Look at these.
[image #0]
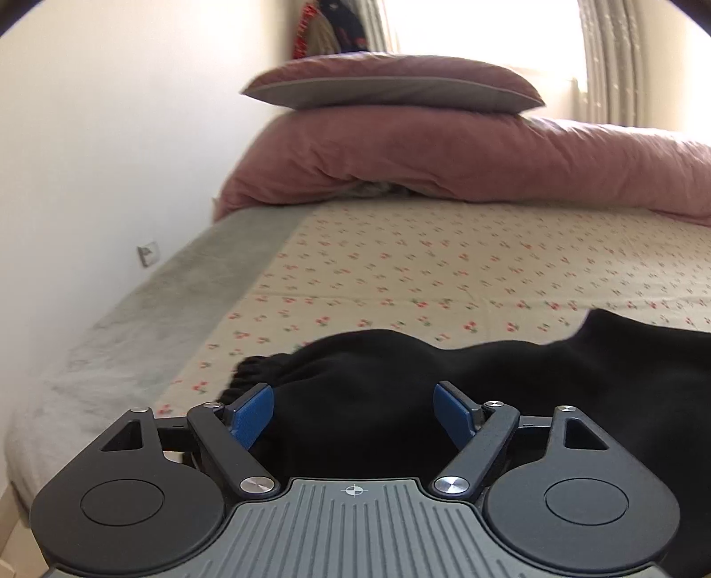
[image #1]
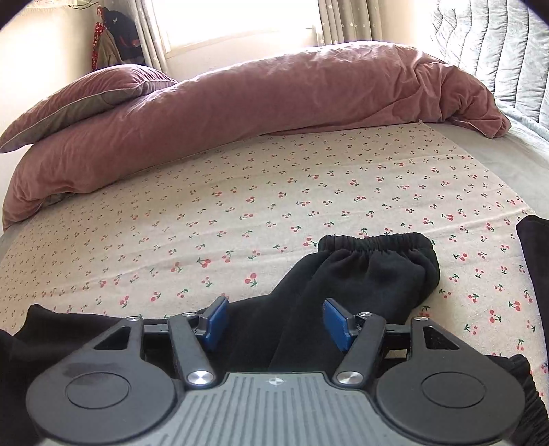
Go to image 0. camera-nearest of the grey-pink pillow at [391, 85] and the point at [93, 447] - the point at [93, 447]
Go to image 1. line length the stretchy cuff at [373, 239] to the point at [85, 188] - 65.2 centimeters
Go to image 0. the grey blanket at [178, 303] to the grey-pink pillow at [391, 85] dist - 59.0 centimeters
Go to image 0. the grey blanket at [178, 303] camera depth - 40.8 centimeters
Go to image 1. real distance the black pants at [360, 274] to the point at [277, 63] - 52.9 centimeters
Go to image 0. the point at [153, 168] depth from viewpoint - 102.9 centimeters
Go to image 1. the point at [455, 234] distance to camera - 24.7 centimeters
